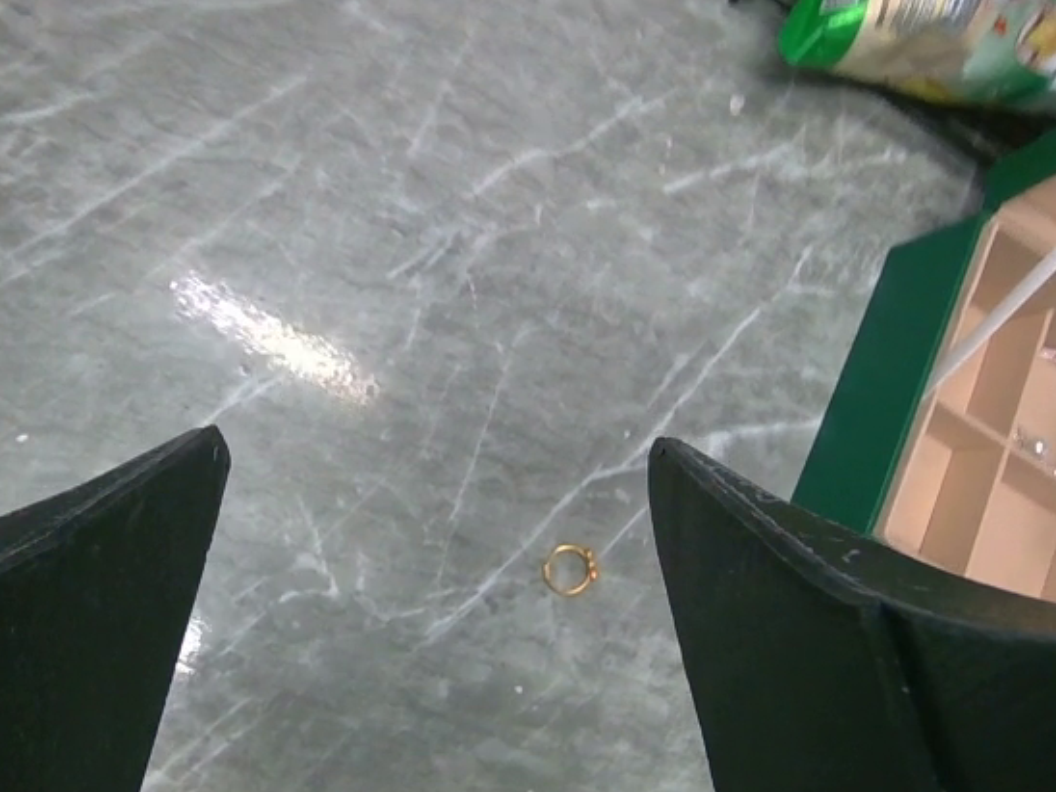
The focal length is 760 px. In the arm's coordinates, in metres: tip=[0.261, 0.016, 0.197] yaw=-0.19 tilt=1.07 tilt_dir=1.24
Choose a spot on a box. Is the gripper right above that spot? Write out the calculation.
Box: at (956, 471)
Spot straight below the gripper: (344, 471)
Offset right in the picture ≈ 0.313 m
Offset up in the picture ≈ 0.005 m
Picture right, in the arm's axes = (cos(yaw), sin(yaw)) = (cos(-0.19), sin(-0.19)) = (0.982, -0.189)
Picture up, in the arm's axes = (-sin(yaw), cos(yaw)) = (0.189, 0.982)
Move = offset right × picture right + offset up × picture up = 0.313 × (0.982, -0.189) + 0.005 × (0.189, 0.982) = (0.308, -0.054) m
New position = tip + move = (0.261, 0.016) + (0.308, -0.054) = (0.569, -0.038) m
Length of the move = √(0.308² + (-0.054)²) = 0.313 m
Lined up (within 0.02 m)? 0.313 ≥ 0.02, so no
